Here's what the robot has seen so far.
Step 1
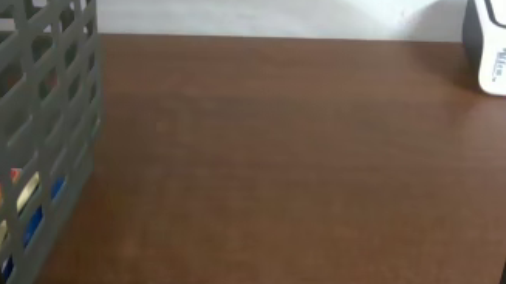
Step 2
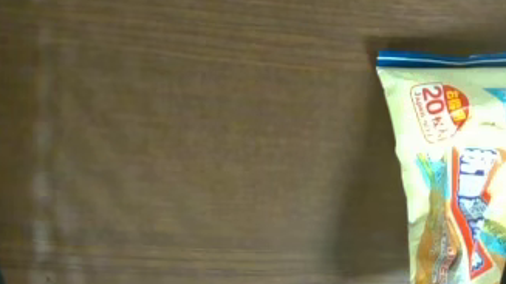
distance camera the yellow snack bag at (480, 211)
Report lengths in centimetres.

32.6 cm or so.

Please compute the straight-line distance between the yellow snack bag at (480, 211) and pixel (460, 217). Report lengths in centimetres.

They're about 1.3 cm apart.

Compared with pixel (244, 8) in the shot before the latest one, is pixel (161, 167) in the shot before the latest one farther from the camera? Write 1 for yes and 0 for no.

0

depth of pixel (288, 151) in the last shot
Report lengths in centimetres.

I'd say 36.7 cm.

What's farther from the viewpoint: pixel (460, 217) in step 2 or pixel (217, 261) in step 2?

That's pixel (217, 261) in step 2.

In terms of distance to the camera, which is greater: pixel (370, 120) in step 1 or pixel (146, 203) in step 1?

pixel (370, 120) in step 1

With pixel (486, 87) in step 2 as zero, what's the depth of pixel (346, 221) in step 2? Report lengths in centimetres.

I'd say 5.0 cm.

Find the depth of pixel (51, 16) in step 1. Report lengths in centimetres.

About 26.5 cm.

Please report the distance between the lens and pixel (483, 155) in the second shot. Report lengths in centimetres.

That's 32.2 cm.

